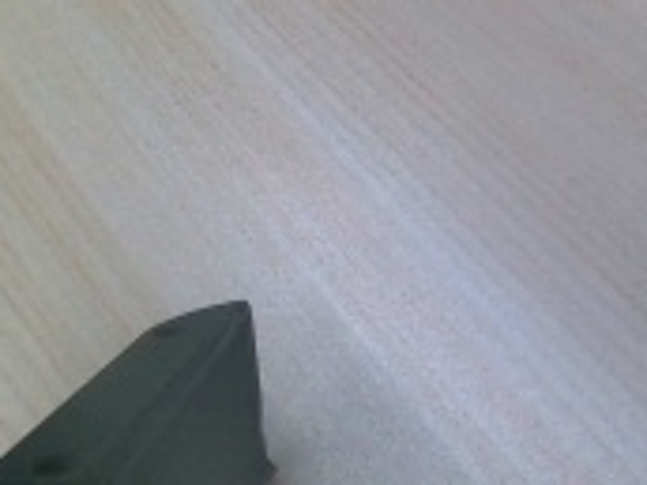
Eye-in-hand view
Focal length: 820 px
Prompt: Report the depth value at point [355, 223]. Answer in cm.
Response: Seen from the camera, point [355, 223] lies at a depth of 12.2 centimeters.

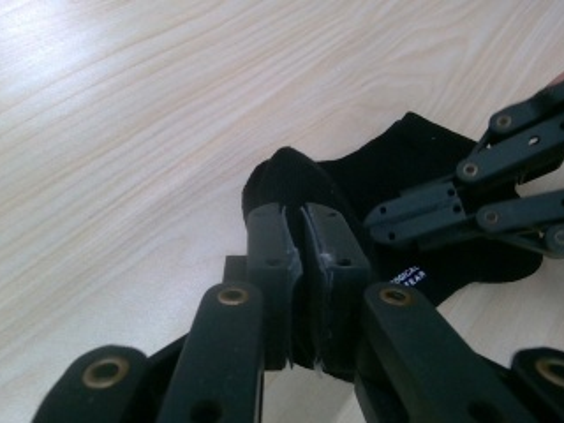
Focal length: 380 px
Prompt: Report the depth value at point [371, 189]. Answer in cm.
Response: Seen from the camera, point [371, 189] lies at a depth of 19.6 centimeters.

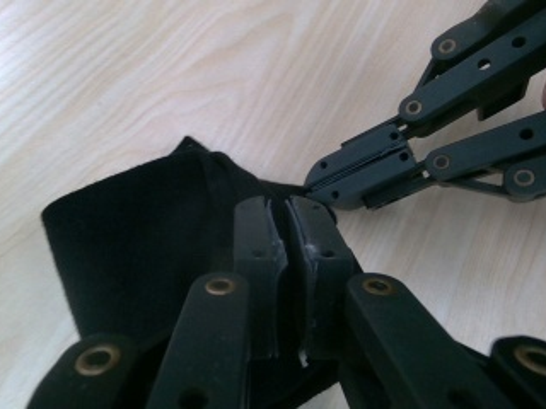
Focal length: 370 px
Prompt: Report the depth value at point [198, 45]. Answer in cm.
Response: Seen from the camera, point [198, 45] lies at a depth of 18.5 centimeters.

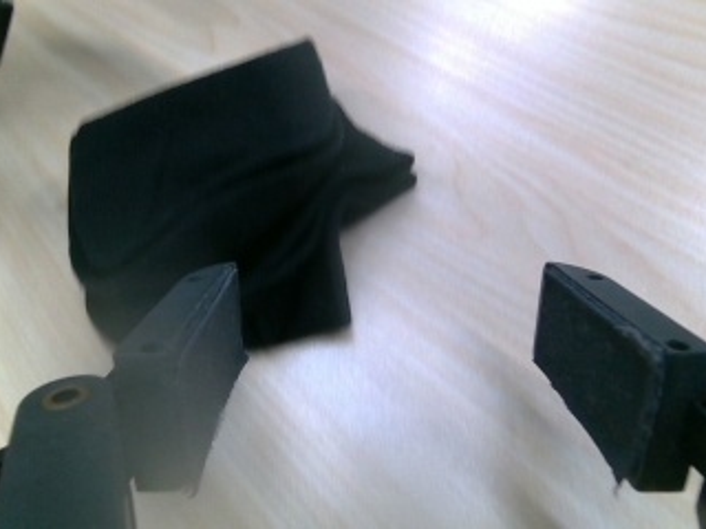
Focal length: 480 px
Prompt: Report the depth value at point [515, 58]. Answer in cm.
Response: Seen from the camera, point [515, 58] lies at a depth of 19.2 centimeters.

